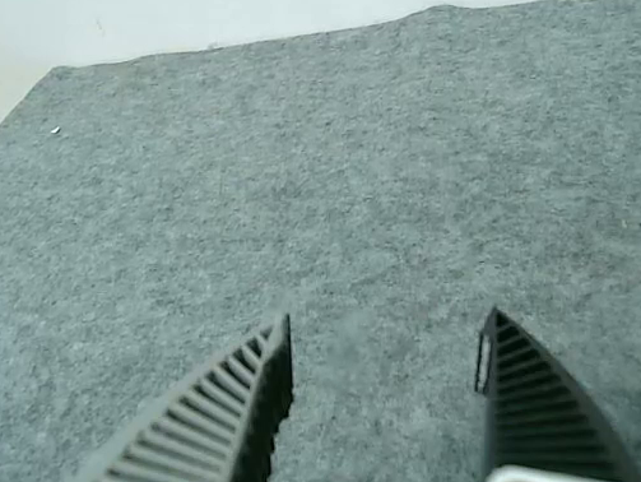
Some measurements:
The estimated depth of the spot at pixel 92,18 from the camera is 49.4 cm.
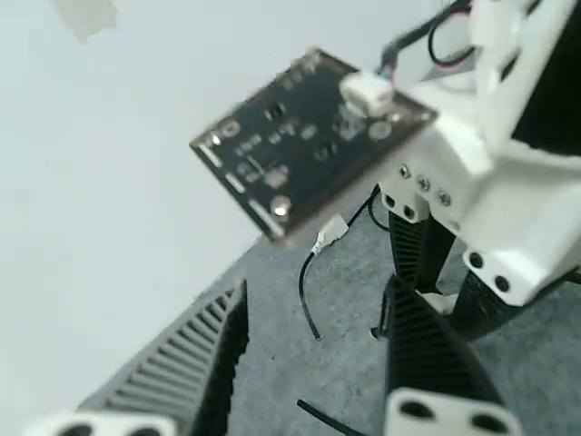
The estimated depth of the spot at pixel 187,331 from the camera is 10.1 cm.
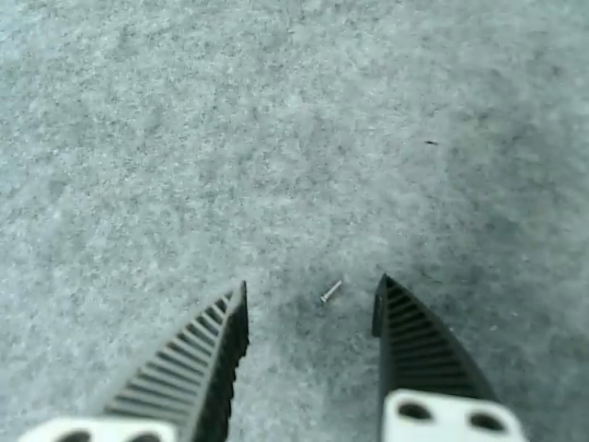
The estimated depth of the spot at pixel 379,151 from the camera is 15.9 cm.
